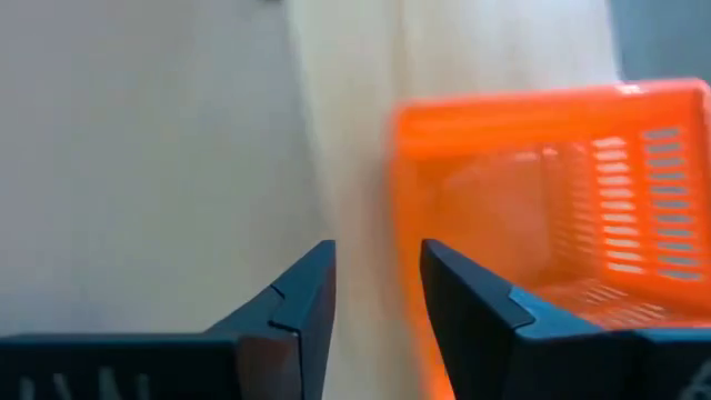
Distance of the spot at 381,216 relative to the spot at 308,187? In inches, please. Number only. 2.8
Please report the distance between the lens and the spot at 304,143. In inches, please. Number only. 12.7
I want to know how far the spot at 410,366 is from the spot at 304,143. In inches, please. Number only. 8.9
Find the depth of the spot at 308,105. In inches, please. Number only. 12.7
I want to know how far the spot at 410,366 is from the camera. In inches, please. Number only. 13.4
